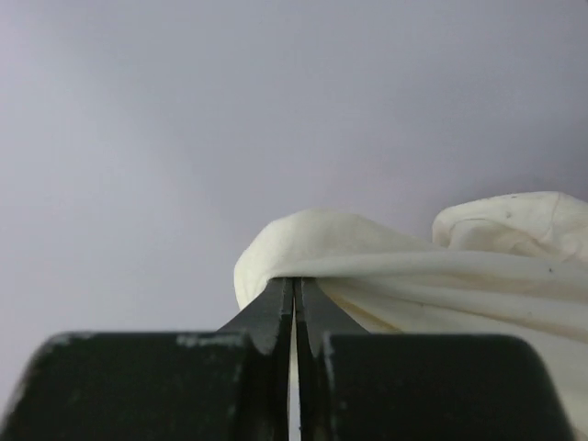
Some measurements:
**What is the distance between point x=464, y=21 and point x=173, y=118, measured point to point? I need it in metres.**
0.184m

**Point x=464, y=21 and point x=66, y=326: which is further from the camera?**
Point x=66, y=326

**distance from camera to point x=374, y=137? I need it in metres.**
0.240m

**Distance, point x=19, y=224 to point x=321, y=156? I need it in metres.**
0.208m

